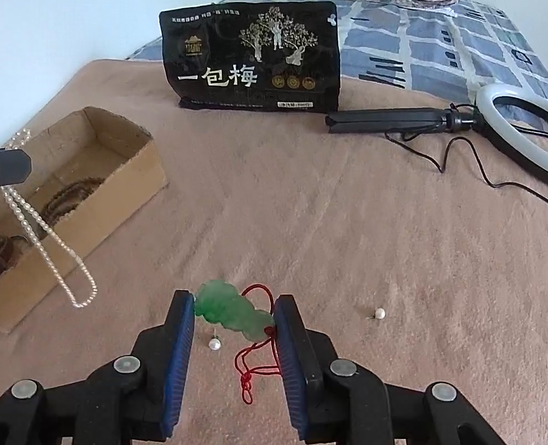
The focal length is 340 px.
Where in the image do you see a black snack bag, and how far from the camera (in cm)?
(252, 59), 40.4 cm

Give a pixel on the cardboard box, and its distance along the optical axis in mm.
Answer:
(138, 182), 323 mm

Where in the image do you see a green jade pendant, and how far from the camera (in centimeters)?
(232, 310), 12.3 centimeters

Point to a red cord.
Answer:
(247, 381)

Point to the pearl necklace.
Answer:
(49, 237)

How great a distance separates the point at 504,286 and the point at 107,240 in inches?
15.50

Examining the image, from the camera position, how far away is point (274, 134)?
0.42m

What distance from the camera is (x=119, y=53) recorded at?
0.67 meters

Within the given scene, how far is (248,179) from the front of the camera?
0.37 m

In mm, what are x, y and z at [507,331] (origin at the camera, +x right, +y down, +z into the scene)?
(208, 95, 238)

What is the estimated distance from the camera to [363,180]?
14.11 inches

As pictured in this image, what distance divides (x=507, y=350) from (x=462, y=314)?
5.6cm

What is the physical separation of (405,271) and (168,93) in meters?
0.43

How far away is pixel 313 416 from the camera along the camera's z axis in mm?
70

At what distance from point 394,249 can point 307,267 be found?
0.08 meters

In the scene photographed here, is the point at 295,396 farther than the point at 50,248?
No

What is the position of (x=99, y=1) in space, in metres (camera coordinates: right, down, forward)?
(-0.360, -0.478, 0.550)

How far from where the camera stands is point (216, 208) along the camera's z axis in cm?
34.2

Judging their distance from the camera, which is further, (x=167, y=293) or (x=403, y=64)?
(x=403, y=64)

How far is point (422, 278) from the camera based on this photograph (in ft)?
0.92

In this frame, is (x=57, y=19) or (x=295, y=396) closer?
(x=295, y=396)

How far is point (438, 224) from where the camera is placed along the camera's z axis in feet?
1.04
